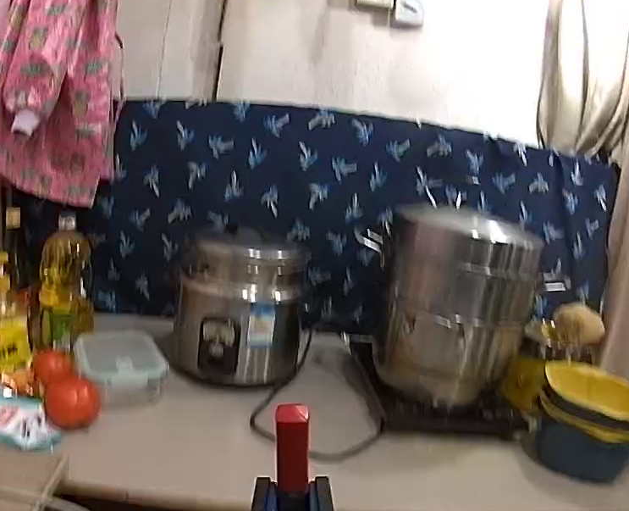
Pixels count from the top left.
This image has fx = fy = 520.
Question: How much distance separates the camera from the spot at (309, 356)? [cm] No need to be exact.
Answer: The spot at (309, 356) sits about 113 cm away.

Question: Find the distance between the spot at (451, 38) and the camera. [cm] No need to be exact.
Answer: I'd estimate 120 cm.

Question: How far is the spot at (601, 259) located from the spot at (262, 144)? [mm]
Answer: Best guess: 822 mm.

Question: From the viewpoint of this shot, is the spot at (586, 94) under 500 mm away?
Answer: No

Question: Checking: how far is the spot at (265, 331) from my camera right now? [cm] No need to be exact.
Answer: The camera is 89 cm from the spot at (265, 331).

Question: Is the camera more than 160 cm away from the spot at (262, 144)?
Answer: No

